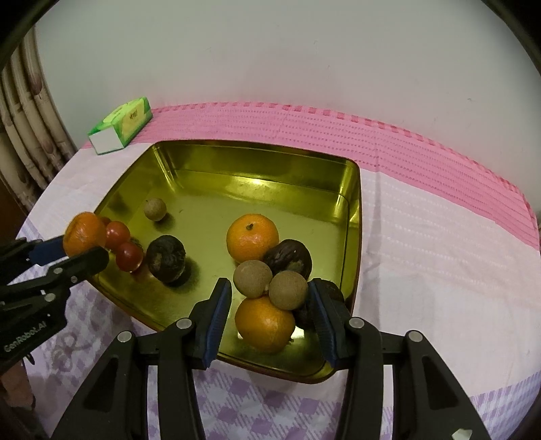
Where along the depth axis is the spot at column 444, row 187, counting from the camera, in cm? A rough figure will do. 21 cm
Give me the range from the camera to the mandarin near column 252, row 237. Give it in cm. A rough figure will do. 15 cm
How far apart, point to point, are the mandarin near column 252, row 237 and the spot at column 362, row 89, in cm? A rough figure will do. 32 cm
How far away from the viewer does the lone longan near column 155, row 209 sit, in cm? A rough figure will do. 19 cm
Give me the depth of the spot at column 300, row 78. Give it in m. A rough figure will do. 0.29 m
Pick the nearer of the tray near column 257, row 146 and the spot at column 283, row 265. The spot at column 283, row 265
